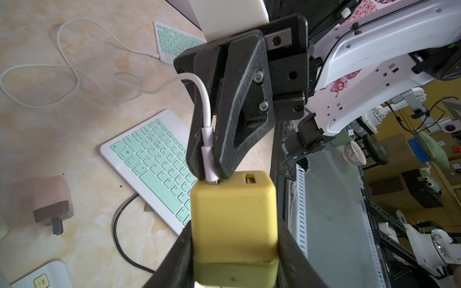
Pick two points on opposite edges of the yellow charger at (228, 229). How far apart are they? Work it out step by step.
Physical size ~ 3.8 cm
Edge pixels: (192, 231), (277, 228)
Size in the image = sqrt((277 - 192)**2 + (231 - 228)**2) = 85 px
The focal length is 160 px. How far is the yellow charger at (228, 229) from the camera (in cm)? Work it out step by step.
Distance from the camera = focal length * physical size / size in the image = 160 * 3.8 / 85 = 7.2 cm
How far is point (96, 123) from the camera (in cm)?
27.8
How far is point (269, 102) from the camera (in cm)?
11.8
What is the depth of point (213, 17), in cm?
11.6
